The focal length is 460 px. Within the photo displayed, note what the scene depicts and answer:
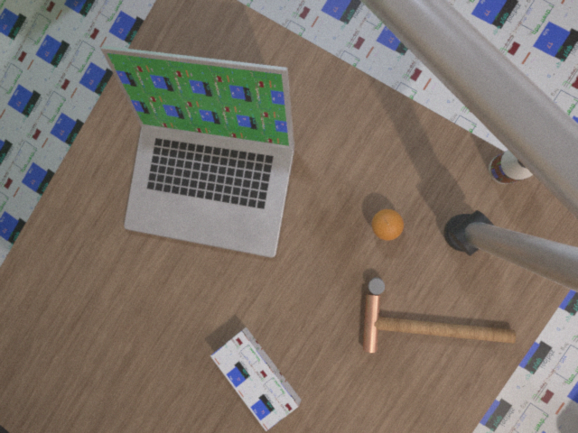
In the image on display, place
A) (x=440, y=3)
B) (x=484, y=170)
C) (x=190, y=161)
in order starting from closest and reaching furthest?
1. (x=440, y=3)
2. (x=484, y=170)
3. (x=190, y=161)

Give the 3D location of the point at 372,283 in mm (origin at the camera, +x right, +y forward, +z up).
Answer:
(162, 897, -131)

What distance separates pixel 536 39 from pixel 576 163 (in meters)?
1.65

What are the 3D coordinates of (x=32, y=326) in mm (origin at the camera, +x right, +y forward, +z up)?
(-580, 1046, -248)

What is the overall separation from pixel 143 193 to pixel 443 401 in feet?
2.44

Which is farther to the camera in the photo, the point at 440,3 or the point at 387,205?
the point at 387,205

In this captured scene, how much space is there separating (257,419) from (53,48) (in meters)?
1.83

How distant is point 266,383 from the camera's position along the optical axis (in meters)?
0.91

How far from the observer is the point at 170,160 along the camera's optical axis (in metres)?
0.99

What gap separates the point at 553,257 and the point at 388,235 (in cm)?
40.1

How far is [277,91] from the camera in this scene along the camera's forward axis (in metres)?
0.81

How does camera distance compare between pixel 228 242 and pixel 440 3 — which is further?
pixel 228 242

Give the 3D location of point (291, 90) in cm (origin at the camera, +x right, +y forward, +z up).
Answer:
(0.5, 96.0, 26.2)

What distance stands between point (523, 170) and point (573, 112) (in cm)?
110.6

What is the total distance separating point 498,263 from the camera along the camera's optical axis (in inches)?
34.71

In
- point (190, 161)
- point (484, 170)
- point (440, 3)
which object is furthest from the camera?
point (190, 161)

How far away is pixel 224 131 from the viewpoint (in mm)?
944

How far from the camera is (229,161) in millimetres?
964

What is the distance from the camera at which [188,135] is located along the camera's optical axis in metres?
0.98

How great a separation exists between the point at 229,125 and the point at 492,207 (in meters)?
0.54

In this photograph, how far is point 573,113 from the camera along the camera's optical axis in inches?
64.54

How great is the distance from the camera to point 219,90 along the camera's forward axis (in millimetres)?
842

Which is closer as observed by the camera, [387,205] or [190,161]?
[387,205]
